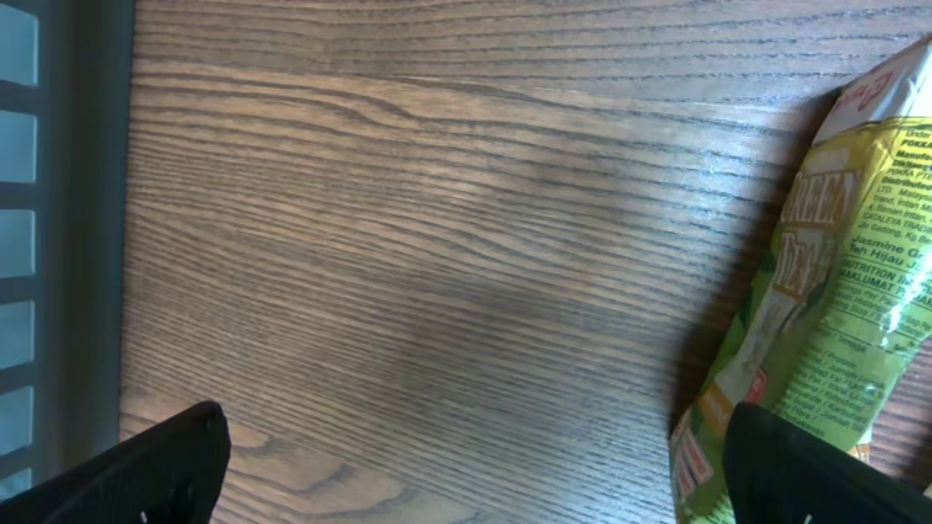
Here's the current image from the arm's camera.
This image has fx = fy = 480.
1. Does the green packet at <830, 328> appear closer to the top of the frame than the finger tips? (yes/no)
Yes
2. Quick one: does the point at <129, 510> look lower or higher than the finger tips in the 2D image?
Lower
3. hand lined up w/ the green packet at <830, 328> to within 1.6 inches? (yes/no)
No
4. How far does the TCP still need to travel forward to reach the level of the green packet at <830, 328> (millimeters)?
About 12 millimeters
